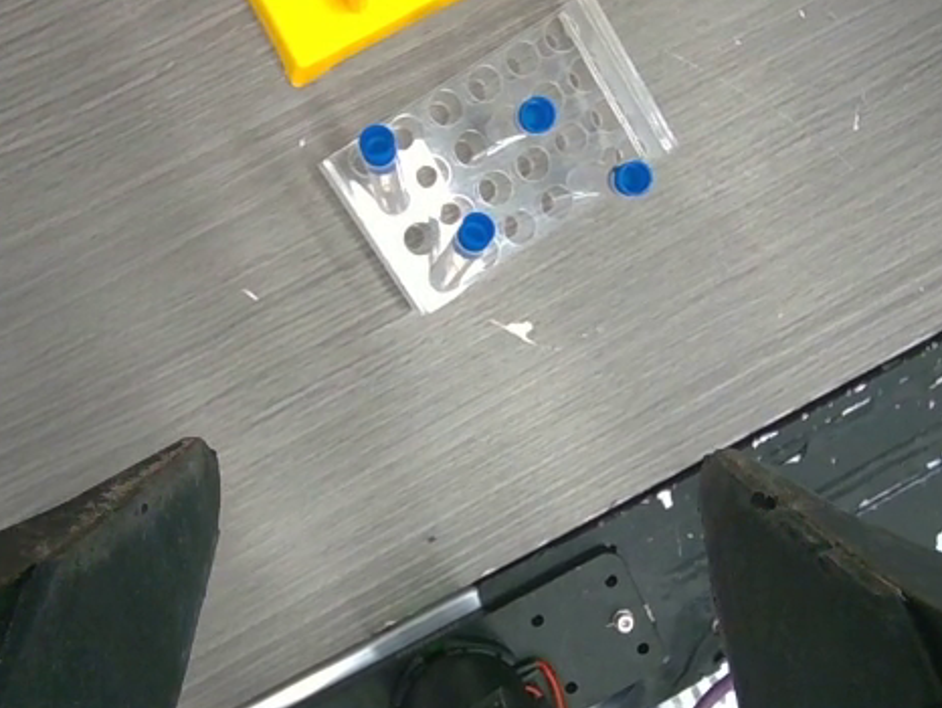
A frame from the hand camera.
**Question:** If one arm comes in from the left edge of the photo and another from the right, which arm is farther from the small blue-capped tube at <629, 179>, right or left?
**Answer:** Left

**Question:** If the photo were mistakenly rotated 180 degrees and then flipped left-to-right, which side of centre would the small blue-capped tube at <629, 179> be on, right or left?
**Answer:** Right

